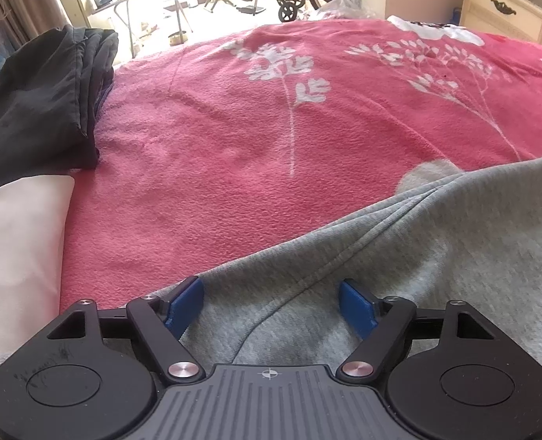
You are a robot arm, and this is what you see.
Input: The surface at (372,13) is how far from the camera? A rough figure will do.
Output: Roughly 118 cm.
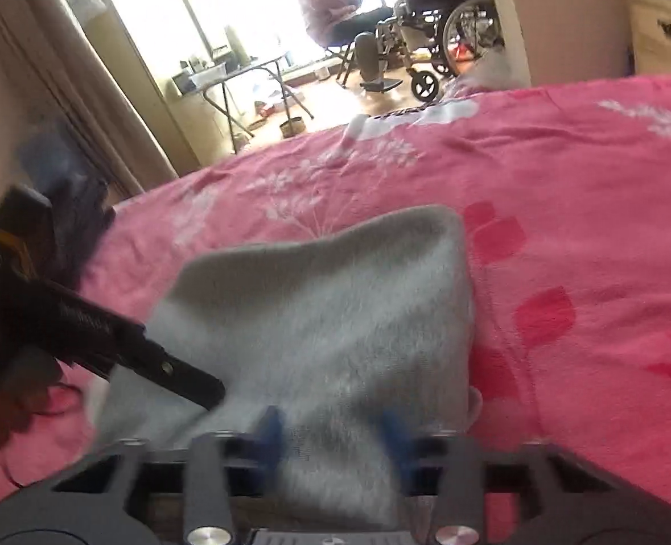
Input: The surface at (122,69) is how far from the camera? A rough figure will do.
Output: Roughly 161 cm.
